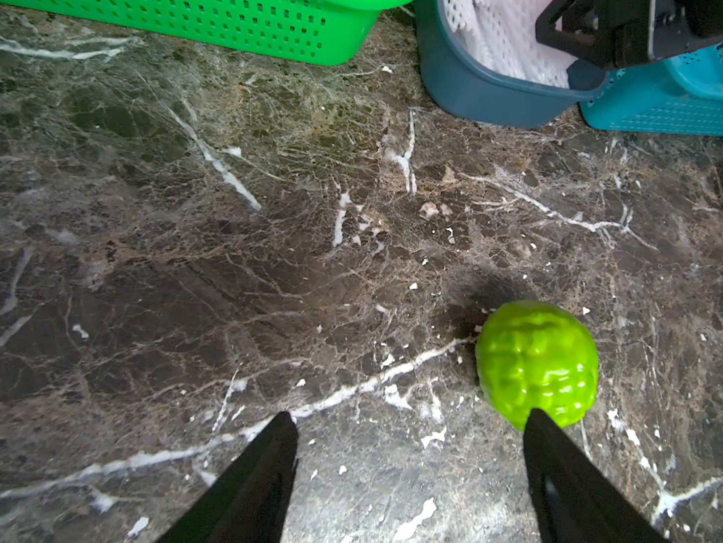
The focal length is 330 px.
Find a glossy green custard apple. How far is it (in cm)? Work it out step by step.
Position in the image: (534, 350)
Endpoints: (477, 368), (598, 360)
Size in the image = √((598 - 477)² + (368 - 360)²) = 121 px
Actual size ≈ 7.0 cm
Distance = focal length · actual size / size in the image = 330 · 7.0 / 121 = 19.1 cm
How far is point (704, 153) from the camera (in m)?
0.418
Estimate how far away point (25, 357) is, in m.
0.163
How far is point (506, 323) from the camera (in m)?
0.206
